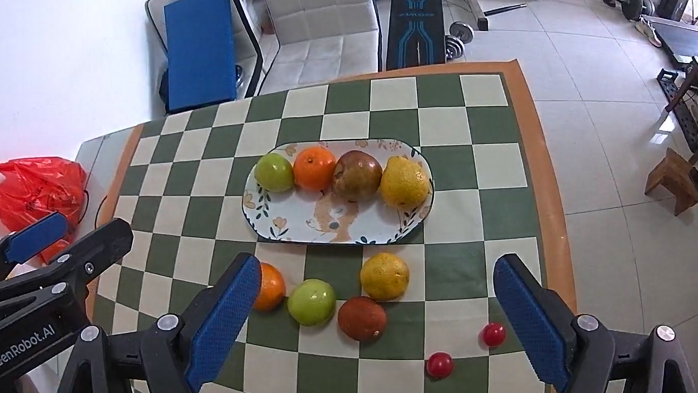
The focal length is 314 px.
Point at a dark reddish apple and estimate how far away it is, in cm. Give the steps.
Pixel: (356, 175)
Endpoints: (351, 200), (362, 151)
Span in pixels = √((362 − 351)² + (200 − 151)²) = 50 px
Actual span ≈ 6.4 cm
Distance = focal length × actual span ÷ span in pixels = 314 × 6.4 ÷ 50 = 40.2 cm
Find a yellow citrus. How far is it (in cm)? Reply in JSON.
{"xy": [404, 182], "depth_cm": 37.1}
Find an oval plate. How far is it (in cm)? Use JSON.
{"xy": [297, 225], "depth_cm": 42.6}
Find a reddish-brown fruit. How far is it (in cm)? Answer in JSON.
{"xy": [362, 318], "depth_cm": 31.9}
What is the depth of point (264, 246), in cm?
42.7
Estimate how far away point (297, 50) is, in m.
1.12
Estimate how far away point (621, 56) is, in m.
1.47
